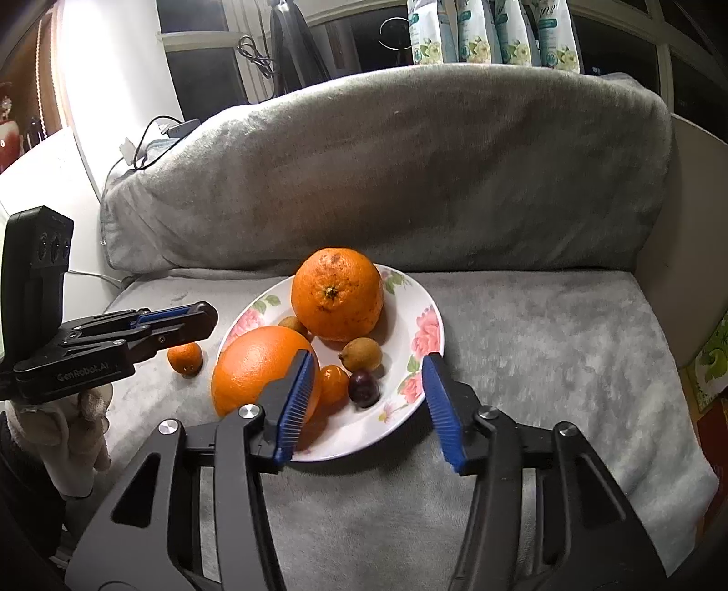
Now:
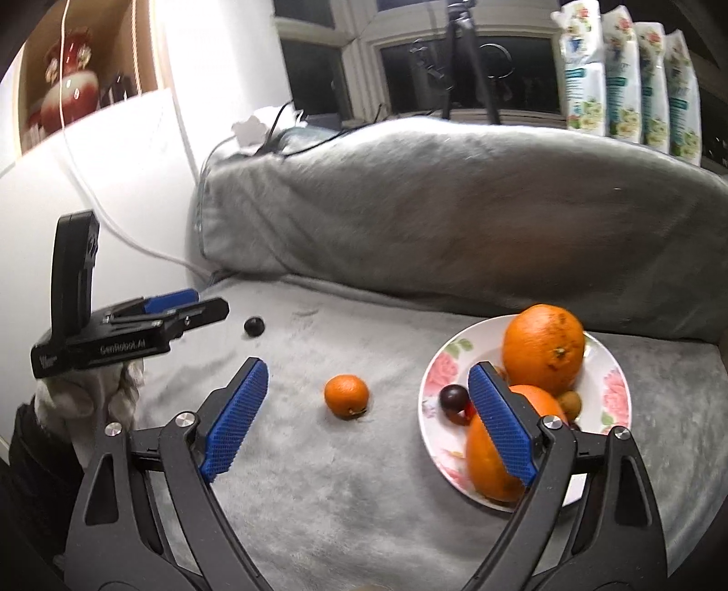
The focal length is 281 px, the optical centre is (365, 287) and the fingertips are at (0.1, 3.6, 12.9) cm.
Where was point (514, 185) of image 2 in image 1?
[288, 144]
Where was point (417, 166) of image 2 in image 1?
[216, 153]
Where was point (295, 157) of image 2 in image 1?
[150, 167]
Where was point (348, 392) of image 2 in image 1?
[180, 353]
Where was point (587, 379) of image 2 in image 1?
[399, 322]
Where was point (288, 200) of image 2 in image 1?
[152, 204]
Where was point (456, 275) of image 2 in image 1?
[269, 239]
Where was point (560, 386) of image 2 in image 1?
[350, 330]
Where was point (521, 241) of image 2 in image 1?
[310, 193]
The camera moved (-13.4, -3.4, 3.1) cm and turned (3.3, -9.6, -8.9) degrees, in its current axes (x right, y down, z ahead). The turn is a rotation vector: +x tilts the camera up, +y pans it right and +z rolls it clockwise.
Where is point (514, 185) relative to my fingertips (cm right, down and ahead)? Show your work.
Match in image 1: (288, 144)
Lens distortion: too large to triangulate
Depth ≈ 19.7 cm
Right of the camera ≈ 12.3 cm
Down from the camera ≈ -8.4 cm
From the fingertips = (right, down, depth) − fingertips = (12.3, -8.4, 19.7) − (0.1, 3.6, 12.9) = (12.2, -12.0, 6.8) cm
Between the fingers? no
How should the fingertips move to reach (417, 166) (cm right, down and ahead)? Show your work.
Match in image 1: (216, 153)
Lens distortion: too large to triangulate
Depth ≈ 22.8 cm
Right of the camera ≈ 4.6 cm
Down from the camera ≈ -10.6 cm
From the fingertips = (right, down, depth) − fingertips = (4.6, -10.6, 22.8) − (0.1, 3.6, 12.9) = (4.5, -14.2, 9.9) cm
Between the fingers? no
